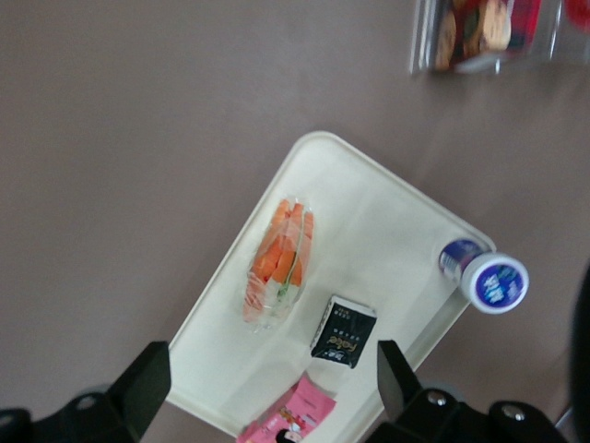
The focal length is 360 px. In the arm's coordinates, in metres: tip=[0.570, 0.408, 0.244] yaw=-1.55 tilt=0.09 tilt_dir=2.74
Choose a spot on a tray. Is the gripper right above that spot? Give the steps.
Tray: pixel (382, 234)
Where the gripper would land: (295, 245)
Gap right in the image ≈ 0.093 m
Gap up in the image ≈ -0.014 m (measured in the arm's xy plane; from this camera angle, the point appears above the landing spot)
Image right, in the arm's axes = (cos(yaw), sin(yaw)) = (cos(-1.55), sin(-1.55)) = (0.021, -1.000)
Image up, in the arm's axes = (-sin(yaw), cos(yaw)) = (1.000, 0.021)
Move = gap right * image right + gap up * image up = 0.093 * (0.021, -1.000) + (-0.014) * (1.000, 0.021) = (-0.012, -0.093) m
Target = tip + move = (0.570, 0.408) + (-0.012, -0.093) = (0.558, 0.315) m
Distance to move = sqrt((-0.012)^2 + (-0.093)^2) = 0.094 m
Lined up (within 0.02 m)? 0.094 >= 0.02, so no
